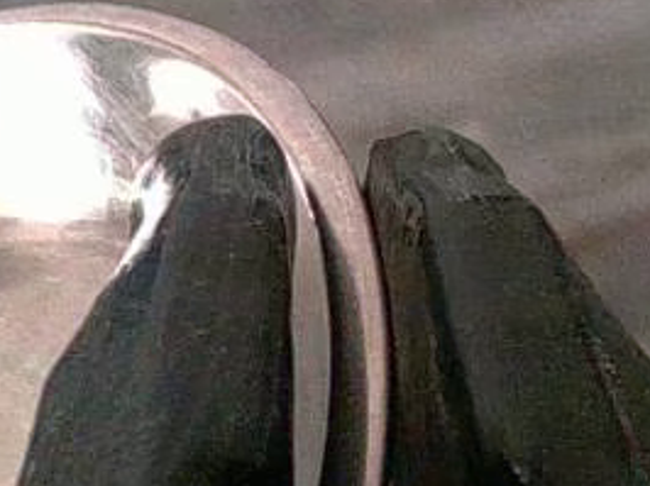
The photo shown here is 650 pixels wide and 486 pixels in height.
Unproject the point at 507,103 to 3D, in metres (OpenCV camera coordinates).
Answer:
(0.057, -0.045, 0.318)

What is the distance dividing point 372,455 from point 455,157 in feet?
0.101

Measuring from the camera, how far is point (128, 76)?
147mm

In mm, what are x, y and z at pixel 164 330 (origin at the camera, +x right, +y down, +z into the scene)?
(-11, 6, 68)

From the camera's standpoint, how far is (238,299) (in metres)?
0.071

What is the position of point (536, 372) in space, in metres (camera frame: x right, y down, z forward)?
(0.014, 0.008, 0.069)

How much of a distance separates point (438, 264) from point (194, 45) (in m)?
0.069

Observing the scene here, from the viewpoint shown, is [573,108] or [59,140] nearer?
[59,140]

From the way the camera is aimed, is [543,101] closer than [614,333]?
No

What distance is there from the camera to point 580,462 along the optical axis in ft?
0.214

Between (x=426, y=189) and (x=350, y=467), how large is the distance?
0.024m

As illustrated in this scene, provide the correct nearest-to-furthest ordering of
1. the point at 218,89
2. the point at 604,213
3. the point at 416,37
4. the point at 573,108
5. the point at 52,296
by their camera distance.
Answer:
1. the point at 218,89
2. the point at 52,296
3. the point at 604,213
4. the point at 573,108
5. the point at 416,37

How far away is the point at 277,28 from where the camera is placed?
0.380 m

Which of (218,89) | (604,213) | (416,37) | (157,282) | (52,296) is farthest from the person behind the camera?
(416,37)

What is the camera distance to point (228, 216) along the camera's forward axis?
0.257ft

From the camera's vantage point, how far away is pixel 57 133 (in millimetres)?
163

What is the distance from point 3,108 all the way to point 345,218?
9.4cm

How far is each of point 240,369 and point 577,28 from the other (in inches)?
12.58

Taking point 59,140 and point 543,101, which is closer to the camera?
point 59,140

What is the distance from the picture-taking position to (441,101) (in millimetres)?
322

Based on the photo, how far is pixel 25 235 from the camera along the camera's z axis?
168 mm

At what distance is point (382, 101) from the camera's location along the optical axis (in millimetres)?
325

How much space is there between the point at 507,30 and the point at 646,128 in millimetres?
81
